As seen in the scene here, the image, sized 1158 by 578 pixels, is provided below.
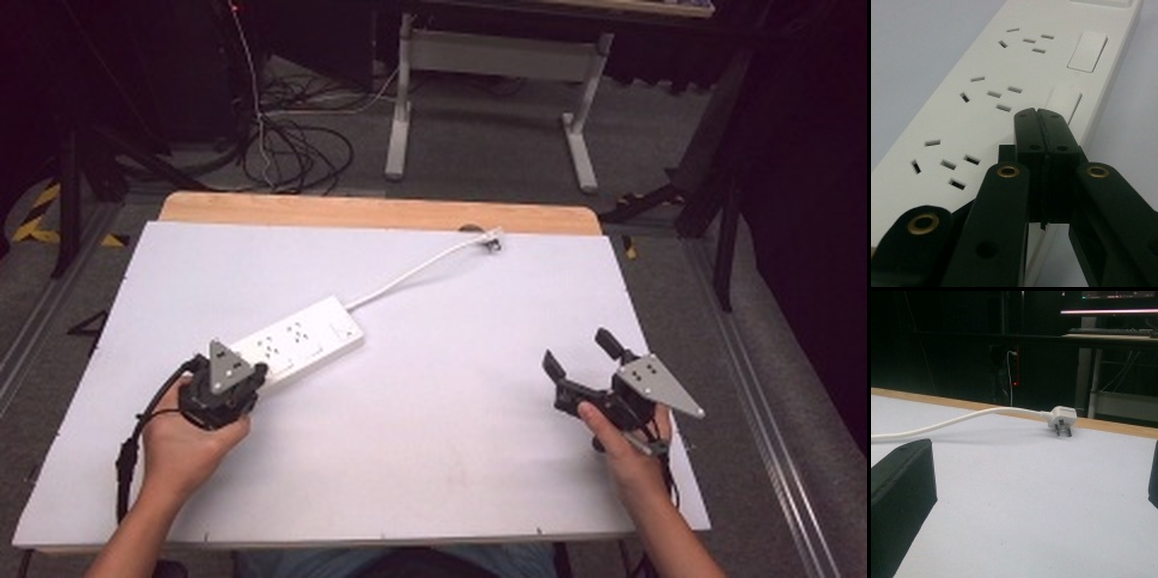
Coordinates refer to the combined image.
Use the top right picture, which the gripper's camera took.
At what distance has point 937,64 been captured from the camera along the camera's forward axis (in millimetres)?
197

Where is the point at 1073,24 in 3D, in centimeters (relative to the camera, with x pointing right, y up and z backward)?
(3.6, 7.2, -15.6)

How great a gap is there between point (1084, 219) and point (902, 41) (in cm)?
21.7

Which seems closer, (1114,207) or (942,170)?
(1114,207)

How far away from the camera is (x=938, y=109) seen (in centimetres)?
13.5

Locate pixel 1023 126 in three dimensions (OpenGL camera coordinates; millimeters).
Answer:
(3, 6, -97)

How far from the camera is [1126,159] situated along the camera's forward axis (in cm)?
13.2

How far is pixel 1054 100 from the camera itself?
0.413 ft

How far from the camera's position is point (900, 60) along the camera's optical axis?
207mm

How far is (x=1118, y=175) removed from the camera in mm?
75

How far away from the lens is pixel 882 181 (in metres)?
0.118

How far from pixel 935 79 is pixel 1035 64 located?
0.273 ft

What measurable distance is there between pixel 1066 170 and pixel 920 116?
0.285 feet

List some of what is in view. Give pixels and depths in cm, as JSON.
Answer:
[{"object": "strip", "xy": [1004, 102], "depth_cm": 13.1}, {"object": "rocker switch", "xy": [1066, 103], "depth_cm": 12.4}]

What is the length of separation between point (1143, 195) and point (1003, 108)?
80 mm

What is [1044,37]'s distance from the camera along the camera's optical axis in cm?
15.4

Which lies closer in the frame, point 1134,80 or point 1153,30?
point 1134,80

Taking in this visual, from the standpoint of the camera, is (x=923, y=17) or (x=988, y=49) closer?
(x=988, y=49)
